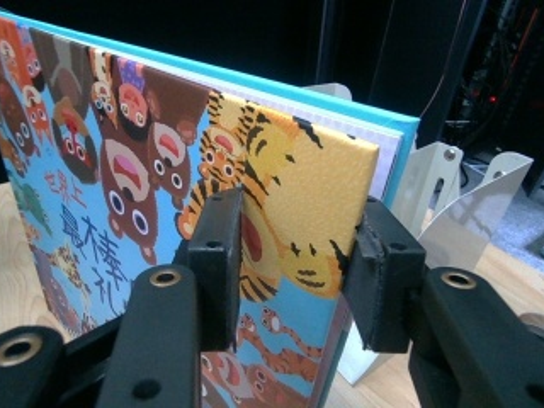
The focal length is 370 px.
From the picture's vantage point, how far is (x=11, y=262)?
1.260 feet

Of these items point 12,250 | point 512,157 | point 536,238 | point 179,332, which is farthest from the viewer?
point 536,238

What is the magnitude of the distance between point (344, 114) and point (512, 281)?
1.368 feet

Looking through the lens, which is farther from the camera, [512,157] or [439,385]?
[512,157]

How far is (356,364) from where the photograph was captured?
0.314 metres

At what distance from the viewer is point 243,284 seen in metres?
0.113

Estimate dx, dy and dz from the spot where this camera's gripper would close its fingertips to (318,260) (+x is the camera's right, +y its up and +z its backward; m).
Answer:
(0.008, -0.007, 0.024)

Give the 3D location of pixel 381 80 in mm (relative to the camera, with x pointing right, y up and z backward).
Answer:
(434, 492, -1492)

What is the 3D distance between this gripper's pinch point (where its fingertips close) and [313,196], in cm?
3.4

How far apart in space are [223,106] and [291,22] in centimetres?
151.8

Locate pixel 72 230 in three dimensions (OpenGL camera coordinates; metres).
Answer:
(-0.125, -0.016, -0.224)

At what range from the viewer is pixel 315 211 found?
82mm

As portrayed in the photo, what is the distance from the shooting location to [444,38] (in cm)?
132.0

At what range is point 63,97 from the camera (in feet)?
0.543

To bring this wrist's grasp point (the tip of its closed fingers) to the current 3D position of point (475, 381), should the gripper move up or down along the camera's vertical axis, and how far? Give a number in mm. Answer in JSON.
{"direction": "down", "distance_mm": 18}

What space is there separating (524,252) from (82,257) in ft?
5.164

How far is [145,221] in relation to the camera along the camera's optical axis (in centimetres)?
16.1

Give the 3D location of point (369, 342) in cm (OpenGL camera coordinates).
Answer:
(2.1, -2.9, -8.0)

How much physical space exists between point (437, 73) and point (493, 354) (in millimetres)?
1528

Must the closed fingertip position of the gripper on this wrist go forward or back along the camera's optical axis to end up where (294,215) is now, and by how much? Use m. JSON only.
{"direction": "back", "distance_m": 0.026}

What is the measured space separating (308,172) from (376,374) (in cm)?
28.5

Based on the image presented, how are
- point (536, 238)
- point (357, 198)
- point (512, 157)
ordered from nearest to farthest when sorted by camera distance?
point (357, 198), point (512, 157), point (536, 238)

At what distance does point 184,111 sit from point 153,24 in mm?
1198

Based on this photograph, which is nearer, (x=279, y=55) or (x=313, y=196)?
(x=313, y=196)

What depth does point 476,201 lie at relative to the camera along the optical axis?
24.2 centimetres

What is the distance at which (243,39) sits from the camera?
53.07 inches
